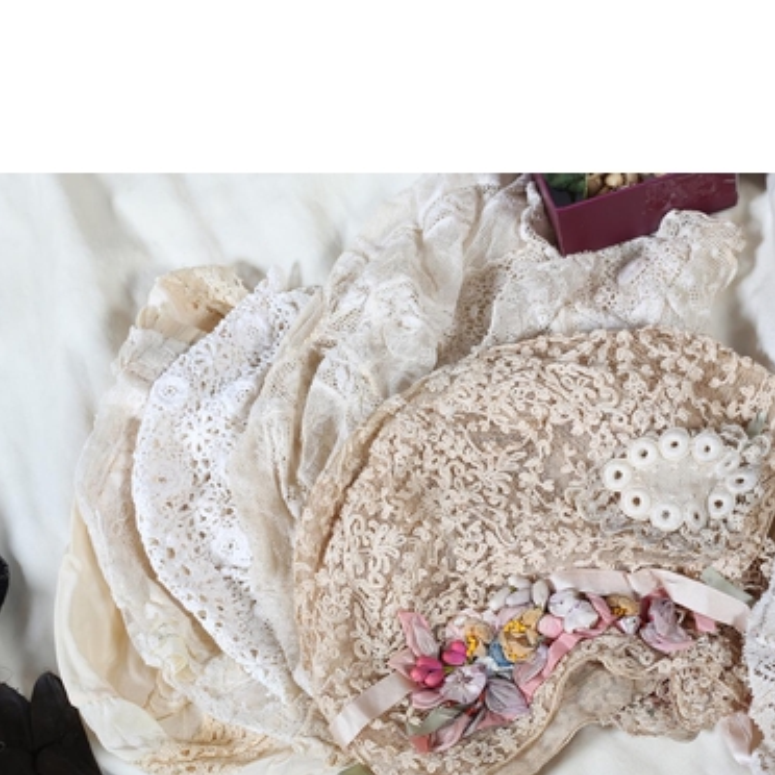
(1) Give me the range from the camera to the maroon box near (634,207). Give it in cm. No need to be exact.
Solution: 76 centimetres.
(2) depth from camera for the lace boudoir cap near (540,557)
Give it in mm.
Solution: 740 millimetres.
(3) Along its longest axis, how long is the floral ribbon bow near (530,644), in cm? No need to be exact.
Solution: 19 centimetres.
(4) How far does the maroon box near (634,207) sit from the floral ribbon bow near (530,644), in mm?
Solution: 208 millimetres.
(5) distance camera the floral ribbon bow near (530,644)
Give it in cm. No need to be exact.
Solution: 74 centimetres.
